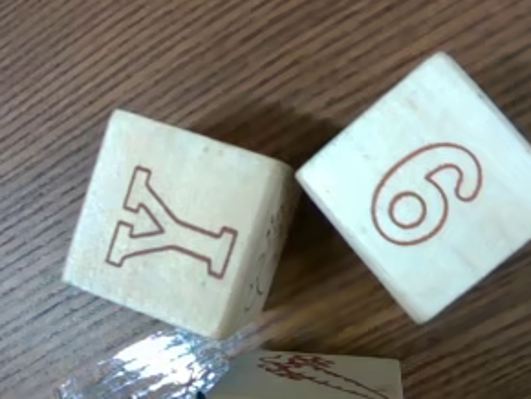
How wide does the hand have to open to take the numbered cube seen at x=438, y=191?
(1) 6.3 cm
(2) 2.9 cm
(3) 13.7 cm
Answer:
(2)
